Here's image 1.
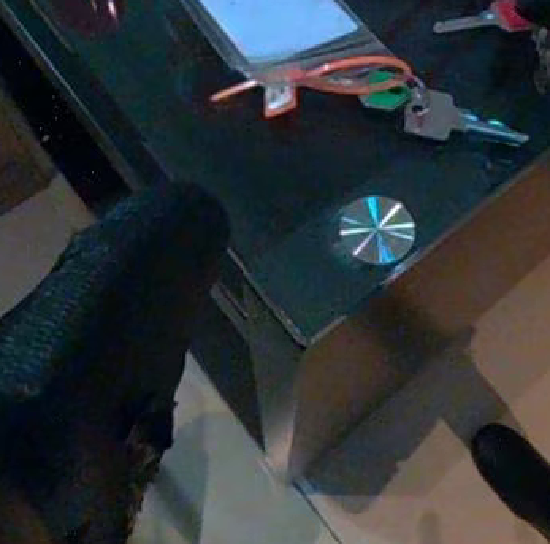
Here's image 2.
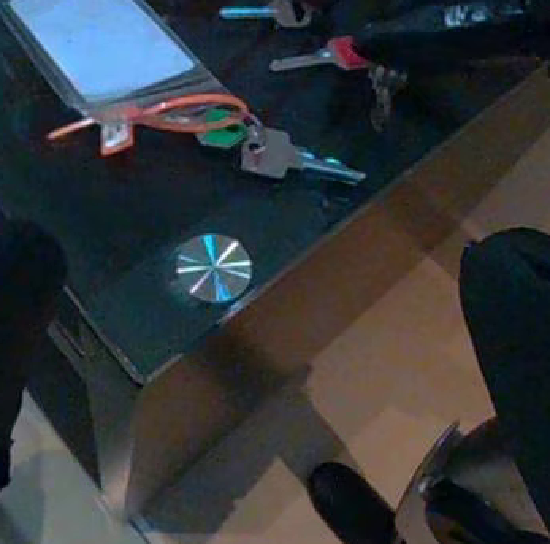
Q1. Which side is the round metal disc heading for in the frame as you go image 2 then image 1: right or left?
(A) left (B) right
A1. B

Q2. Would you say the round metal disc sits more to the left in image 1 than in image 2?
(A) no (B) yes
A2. A

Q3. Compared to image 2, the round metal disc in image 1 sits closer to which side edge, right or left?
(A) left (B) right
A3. B

